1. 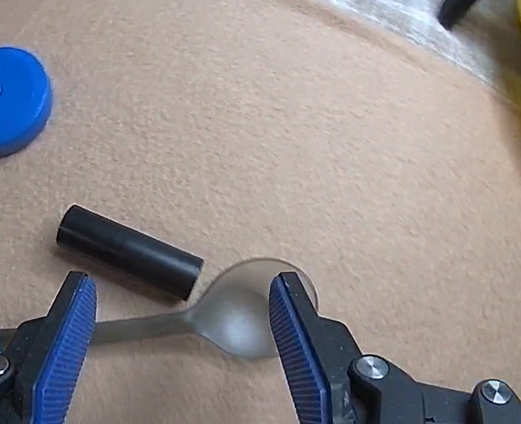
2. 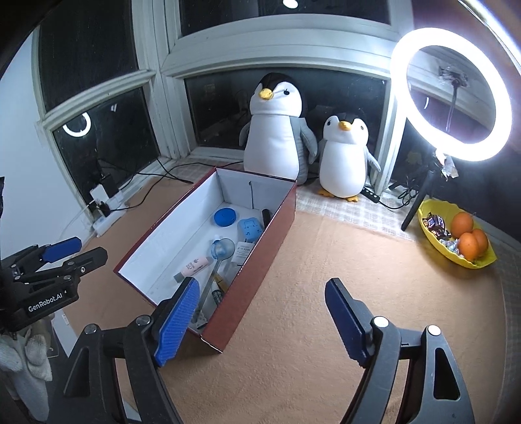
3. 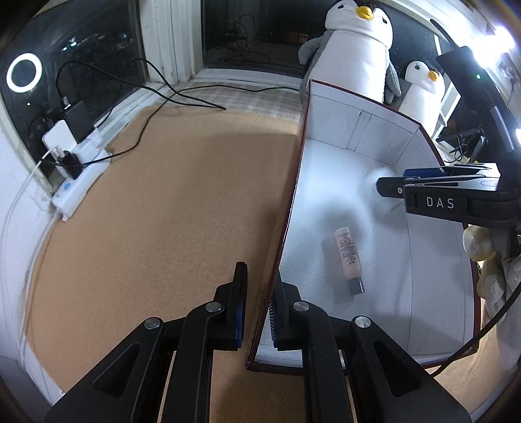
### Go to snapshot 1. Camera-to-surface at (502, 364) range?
177 mm.

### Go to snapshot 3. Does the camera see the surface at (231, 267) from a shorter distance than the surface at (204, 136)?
Yep.

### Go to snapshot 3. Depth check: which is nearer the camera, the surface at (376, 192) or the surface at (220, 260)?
The surface at (220, 260).

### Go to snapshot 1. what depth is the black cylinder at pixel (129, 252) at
143 mm.

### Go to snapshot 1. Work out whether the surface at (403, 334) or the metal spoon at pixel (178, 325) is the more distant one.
The surface at (403, 334).

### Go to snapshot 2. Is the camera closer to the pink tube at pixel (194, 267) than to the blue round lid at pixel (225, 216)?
Yep.

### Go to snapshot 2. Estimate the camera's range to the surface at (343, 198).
490 mm.

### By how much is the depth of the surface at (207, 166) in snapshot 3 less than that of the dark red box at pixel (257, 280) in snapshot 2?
57 mm.

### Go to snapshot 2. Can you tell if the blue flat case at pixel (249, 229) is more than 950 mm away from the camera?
Nope.

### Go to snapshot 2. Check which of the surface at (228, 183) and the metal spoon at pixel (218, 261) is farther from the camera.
The surface at (228, 183).

